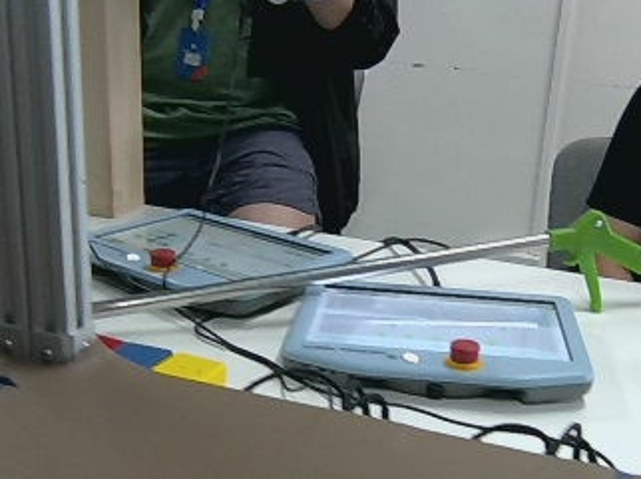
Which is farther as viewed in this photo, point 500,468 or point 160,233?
point 160,233

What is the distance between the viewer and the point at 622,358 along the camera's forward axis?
0.99 meters

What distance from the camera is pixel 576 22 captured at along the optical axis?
232.3cm

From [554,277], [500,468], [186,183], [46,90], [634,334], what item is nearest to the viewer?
[500,468]

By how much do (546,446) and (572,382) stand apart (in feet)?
0.33

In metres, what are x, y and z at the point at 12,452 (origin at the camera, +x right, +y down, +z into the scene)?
(-0.185, 0.129, 0.562)

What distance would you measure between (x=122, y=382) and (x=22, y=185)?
0.492ft

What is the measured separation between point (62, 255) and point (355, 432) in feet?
0.77

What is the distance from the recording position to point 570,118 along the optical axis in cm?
237.9

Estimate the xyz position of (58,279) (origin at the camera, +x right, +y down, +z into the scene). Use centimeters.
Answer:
(-18.0, 2.8, 64.9)

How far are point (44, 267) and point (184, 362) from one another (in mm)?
209

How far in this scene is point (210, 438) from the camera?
58.6 cm

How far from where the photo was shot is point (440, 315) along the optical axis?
1006 millimetres

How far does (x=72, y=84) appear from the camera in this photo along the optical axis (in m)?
0.61

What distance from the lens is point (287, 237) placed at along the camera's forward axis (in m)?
1.25

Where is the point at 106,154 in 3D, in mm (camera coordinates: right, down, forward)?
(-295, -118, 1310)

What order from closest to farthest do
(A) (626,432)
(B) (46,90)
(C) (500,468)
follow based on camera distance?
(C) (500,468)
(B) (46,90)
(A) (626,432)

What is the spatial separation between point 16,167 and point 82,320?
0.390ft

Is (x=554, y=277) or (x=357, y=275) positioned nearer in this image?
(x=357, y=275)

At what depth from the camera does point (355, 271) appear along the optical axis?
1086mm

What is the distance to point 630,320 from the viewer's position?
1.09 metres

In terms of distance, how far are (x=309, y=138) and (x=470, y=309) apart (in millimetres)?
715
